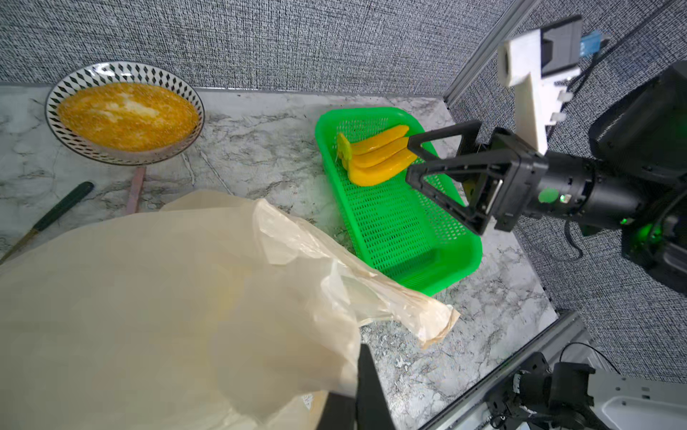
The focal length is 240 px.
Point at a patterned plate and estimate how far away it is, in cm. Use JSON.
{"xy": [113, 72], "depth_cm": 41.3}
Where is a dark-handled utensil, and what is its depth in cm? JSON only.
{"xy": [84, 187], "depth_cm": 35.5}
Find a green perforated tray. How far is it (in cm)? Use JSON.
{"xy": [409, 239], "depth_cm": 54.3}
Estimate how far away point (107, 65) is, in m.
0.406
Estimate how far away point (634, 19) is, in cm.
48.0
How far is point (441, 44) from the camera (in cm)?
65.5
